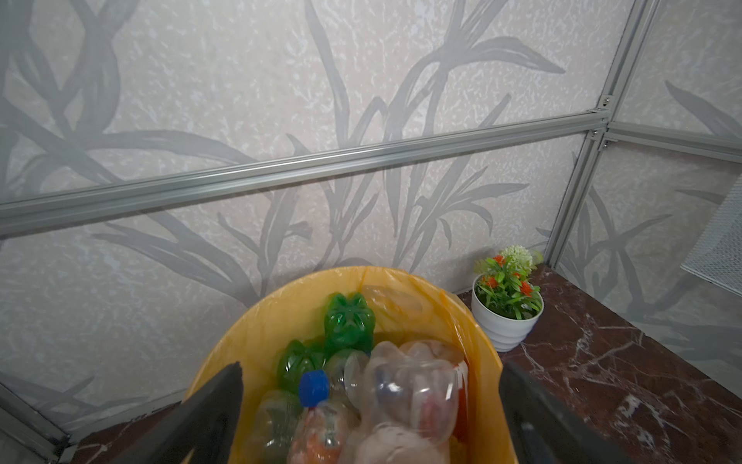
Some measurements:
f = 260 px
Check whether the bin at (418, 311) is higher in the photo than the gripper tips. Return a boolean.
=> True.
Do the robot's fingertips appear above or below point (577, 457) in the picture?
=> The robot's fingertips appear above point (577, 457) in the picture.
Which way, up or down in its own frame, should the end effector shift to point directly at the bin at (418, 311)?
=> Go down.
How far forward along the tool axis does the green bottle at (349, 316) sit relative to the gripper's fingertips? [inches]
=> That'd be 6.9 inches.
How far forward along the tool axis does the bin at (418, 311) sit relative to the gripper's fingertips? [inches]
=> That'd be 7.1 inches.
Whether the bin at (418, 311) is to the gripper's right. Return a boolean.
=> True
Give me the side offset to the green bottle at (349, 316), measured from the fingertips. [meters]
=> 0.022 meters left.
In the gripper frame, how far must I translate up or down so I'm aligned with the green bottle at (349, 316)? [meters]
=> It's 0.138 meters down.
